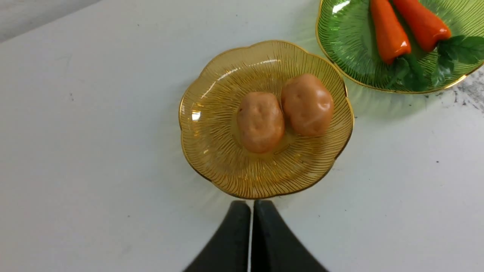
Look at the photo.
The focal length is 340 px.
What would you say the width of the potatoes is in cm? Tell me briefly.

roughly 6.4 centimeters

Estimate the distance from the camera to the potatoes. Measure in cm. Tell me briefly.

Roughly 45.2 centimeters.

